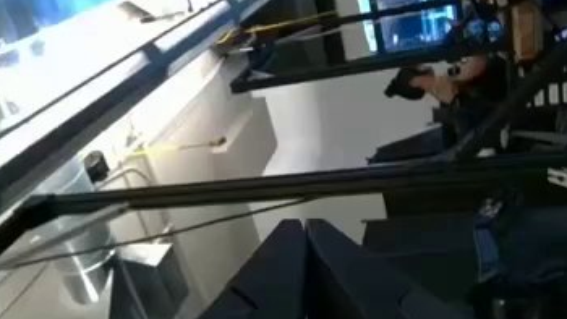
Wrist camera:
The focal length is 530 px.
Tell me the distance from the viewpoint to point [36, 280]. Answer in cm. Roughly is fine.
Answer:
About 240 centimeters.
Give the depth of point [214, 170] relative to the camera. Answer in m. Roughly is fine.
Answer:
About 3.63 meters.
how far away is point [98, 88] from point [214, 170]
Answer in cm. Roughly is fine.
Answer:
About 139 centimeters.
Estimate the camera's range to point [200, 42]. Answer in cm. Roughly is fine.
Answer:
About 305 centimeters.
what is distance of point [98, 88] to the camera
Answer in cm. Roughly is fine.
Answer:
About 235 centimeters.
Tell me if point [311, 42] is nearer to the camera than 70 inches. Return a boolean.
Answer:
False
